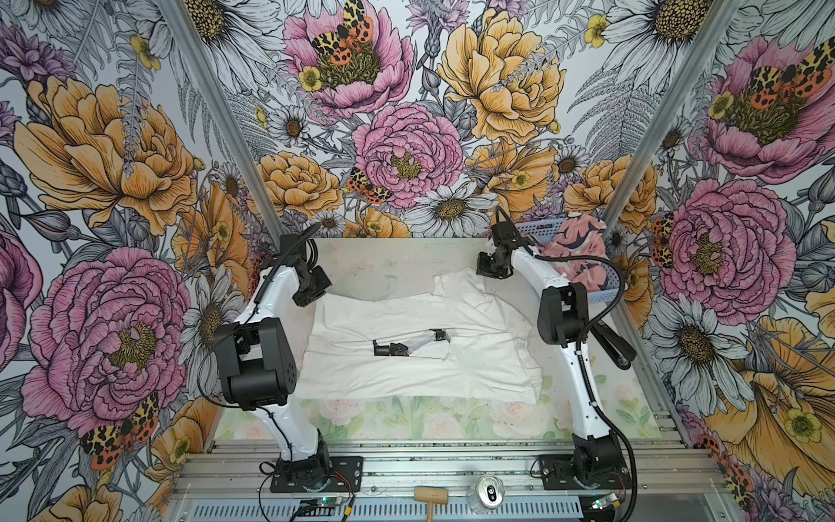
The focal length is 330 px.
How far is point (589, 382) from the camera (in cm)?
68.2
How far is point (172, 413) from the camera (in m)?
0.73
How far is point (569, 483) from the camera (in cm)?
74.1
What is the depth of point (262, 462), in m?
0.75
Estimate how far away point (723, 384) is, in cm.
75.6
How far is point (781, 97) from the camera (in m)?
0.63
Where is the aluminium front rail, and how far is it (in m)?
(212, 473), 0.777 m
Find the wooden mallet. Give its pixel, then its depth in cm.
(435, 492), 71.6 cm
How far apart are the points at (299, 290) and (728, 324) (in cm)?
98.0
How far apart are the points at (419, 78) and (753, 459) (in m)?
1.14
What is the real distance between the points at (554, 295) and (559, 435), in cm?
38.1
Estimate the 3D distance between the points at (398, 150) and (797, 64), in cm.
86.0
